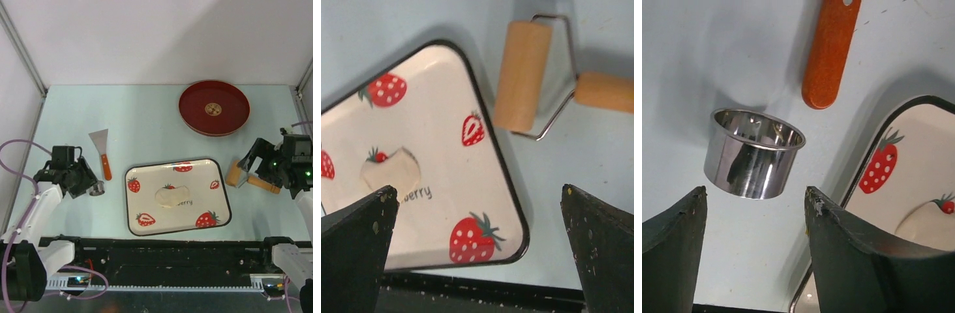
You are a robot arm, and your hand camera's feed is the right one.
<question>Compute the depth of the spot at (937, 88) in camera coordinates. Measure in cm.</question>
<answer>around 26.4 cm</answer>
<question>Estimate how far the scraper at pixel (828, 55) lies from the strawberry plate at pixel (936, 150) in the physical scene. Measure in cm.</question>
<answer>around 16.7 cm</answer>
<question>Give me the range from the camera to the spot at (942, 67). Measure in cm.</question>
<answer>around 25.6 cm</answer>
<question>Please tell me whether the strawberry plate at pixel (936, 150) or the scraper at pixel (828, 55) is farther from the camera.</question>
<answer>the strawberry plate</answer>
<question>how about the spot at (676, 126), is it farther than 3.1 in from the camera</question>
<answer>yes</answer>
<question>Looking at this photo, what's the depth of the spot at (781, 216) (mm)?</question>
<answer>around 248 mm</answer>
